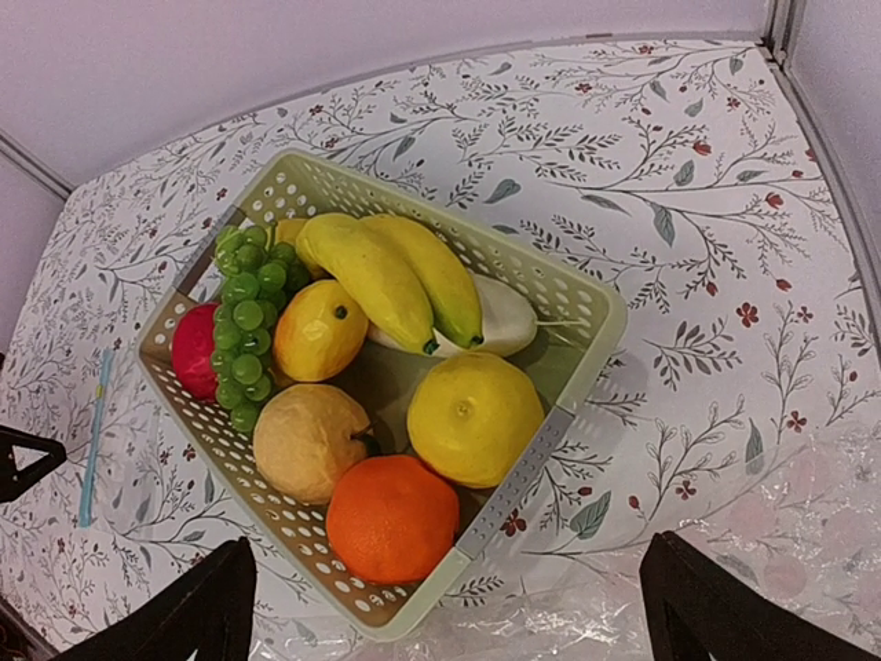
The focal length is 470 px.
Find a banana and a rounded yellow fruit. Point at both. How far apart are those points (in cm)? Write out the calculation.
Banana: at (337, 244), depth ≈ 24.8 cm
Rounded yellow fruit: at (475, 413), depth ≈ 23.0 cm
Offset across the image ≈ 11.4 cm
Depth offset = 24.8 − 23.0 = 1.8 cm
Straight-line distance = √(offset across the image² + depth offset²) = √(11.4² + 1.8²) = 11.5 cm
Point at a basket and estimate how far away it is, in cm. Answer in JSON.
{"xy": [298, 185], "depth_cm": 36.5}
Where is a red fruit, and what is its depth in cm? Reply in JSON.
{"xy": [194, 333], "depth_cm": 30.4}
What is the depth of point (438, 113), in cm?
42.7
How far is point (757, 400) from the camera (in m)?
0.249
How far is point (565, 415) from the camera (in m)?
0.203
